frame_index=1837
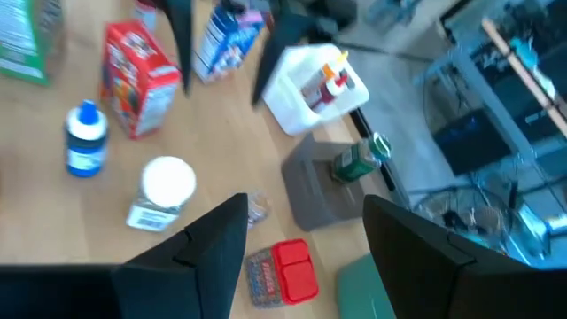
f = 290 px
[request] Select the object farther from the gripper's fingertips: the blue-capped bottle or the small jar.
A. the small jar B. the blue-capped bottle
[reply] B
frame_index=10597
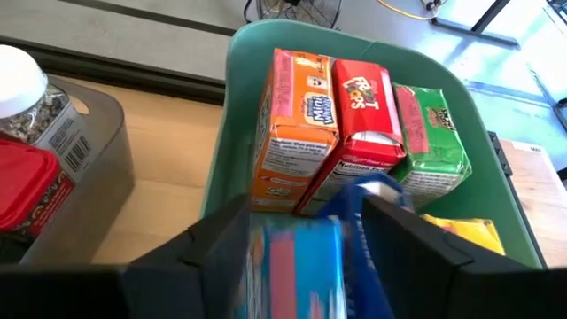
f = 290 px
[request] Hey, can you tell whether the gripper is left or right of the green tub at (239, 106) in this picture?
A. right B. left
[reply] A
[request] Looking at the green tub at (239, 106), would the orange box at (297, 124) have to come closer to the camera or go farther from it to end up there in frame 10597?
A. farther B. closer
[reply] A
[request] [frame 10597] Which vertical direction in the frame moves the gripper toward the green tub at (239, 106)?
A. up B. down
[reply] A
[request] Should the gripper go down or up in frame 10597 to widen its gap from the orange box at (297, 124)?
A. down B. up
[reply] A
